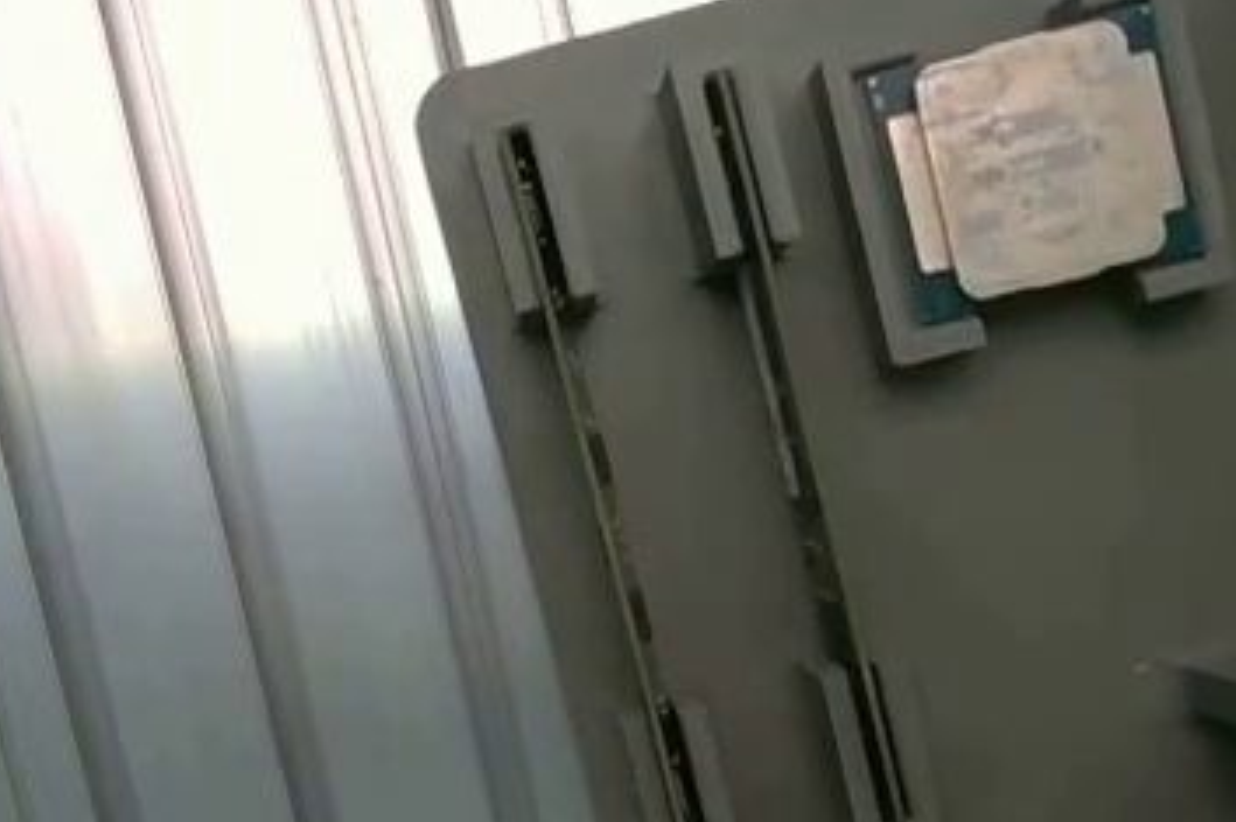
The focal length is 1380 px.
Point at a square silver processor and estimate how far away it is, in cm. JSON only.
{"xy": [1052, 148], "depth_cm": 24.4}
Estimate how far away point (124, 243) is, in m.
0.270
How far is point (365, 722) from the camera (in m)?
0.276
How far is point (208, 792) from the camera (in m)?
0.278
